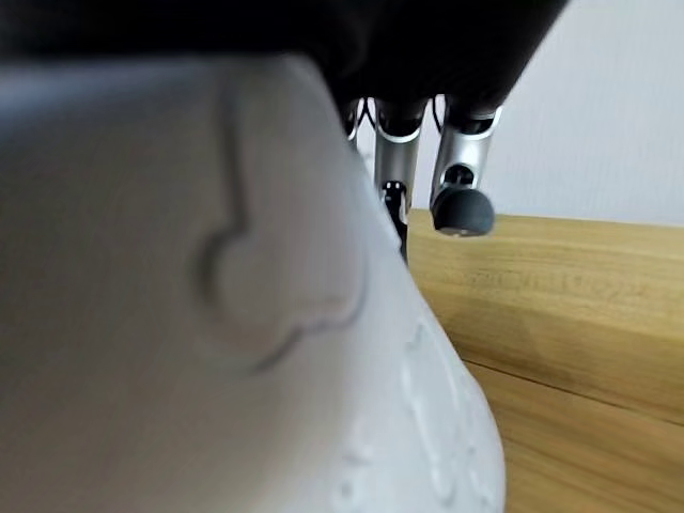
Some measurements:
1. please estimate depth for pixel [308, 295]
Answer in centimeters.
6.4 cm
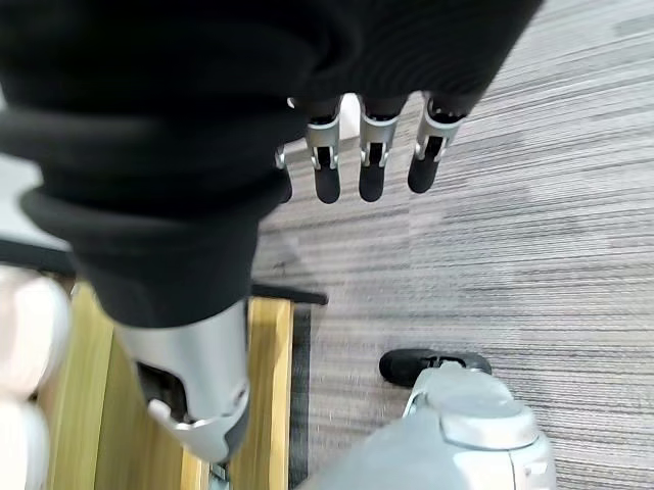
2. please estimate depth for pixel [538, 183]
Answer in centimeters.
54.1 cm
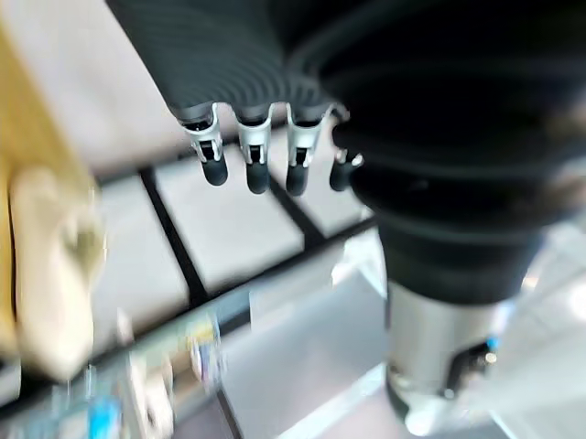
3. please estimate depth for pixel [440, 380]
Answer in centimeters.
18.0 cm
